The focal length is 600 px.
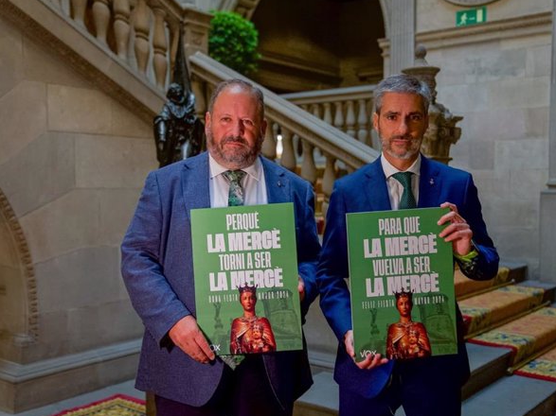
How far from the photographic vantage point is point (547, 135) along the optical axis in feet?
20.5

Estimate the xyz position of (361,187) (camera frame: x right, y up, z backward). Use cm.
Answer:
(25, 6, -180)

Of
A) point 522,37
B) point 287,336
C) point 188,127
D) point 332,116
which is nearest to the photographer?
point 287,336

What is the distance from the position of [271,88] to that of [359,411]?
10.7 meters

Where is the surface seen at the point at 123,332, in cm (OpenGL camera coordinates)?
(-114, -92, -445)

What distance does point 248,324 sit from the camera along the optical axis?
1574 millimetres

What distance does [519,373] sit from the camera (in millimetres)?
4234

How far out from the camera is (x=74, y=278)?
4114 mm

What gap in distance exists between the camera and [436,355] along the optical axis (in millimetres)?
1634

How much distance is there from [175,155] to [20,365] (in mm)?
1716

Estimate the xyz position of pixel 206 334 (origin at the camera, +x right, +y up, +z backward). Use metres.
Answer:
(-0.19, -0.34, -1.59)

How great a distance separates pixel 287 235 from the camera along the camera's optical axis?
5.25ft

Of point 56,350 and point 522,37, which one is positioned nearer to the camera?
point 56,350

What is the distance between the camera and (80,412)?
3791mm

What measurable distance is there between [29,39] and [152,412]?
7.92ft

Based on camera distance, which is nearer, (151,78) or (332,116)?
(151,78)

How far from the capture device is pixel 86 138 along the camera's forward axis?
4132mm

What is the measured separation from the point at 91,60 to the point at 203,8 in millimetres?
5365

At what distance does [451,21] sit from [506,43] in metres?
0.68

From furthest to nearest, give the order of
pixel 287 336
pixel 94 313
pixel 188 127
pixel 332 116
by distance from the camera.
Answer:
pixel 332 116, pixel 94 313, pixel 188 127, pixel 287 336

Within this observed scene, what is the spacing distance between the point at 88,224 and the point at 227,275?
285 cm

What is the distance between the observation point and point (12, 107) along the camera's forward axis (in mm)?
3719
